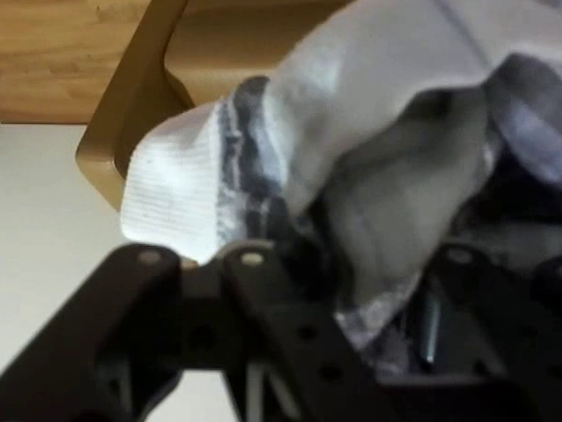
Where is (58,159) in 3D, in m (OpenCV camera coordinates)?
(-0.743, -0.171, 2.213)

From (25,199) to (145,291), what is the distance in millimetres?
2177

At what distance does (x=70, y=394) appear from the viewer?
0.299ft

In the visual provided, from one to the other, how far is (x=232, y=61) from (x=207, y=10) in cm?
20.1

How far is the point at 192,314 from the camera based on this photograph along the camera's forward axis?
0.115 meters

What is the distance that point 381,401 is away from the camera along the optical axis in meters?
0.084

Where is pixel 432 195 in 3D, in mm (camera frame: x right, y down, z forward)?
(29, -3, 136)

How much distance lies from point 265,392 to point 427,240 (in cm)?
4.6

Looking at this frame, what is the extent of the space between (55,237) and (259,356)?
2006 millimetres

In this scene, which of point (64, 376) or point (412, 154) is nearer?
point (64, 376)

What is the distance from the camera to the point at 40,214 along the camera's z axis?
2.077 metres

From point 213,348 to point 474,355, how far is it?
44mm

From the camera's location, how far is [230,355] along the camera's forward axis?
12.2 cm

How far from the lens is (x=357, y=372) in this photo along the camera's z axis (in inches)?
3.60

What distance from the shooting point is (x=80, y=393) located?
0.091 meters

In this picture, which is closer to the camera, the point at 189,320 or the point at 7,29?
the point at 189,320

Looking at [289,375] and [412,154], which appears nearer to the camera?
[289,375]

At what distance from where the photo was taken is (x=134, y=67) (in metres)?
1.200

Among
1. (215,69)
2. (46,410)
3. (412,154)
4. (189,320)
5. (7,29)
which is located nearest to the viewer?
(46,410)

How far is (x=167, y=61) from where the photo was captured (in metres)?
1.229

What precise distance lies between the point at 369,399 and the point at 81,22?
6.572 ft

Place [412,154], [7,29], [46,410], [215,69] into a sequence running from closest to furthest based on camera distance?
[46,410], [412,154], [215,69], [7,29]

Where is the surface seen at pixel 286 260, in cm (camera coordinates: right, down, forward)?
(0.1, 1.0, 13.3)
